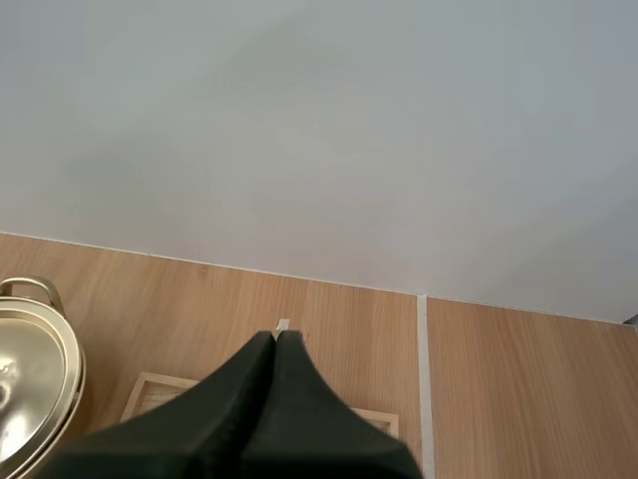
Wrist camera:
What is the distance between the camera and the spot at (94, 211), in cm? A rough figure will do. roughly 43 cm
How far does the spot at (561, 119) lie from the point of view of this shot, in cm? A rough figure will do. roughly 27 cm
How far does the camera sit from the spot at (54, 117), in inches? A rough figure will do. roughly 13 in
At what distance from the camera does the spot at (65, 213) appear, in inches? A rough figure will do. roughly 17 in
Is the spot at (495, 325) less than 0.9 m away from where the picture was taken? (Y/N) Y
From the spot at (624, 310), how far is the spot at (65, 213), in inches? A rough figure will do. roughly 26 in
